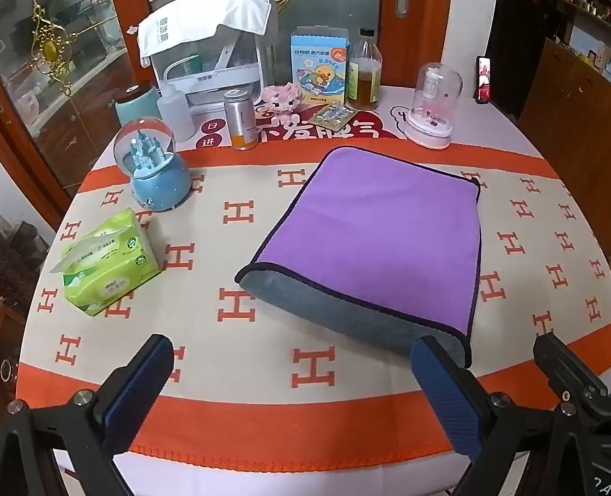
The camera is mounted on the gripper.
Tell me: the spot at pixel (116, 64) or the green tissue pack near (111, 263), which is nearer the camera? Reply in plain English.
The green tissue pack near (111, 263) is the nearer one.
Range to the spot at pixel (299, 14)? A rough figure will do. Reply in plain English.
I'd estimate 600 mm.
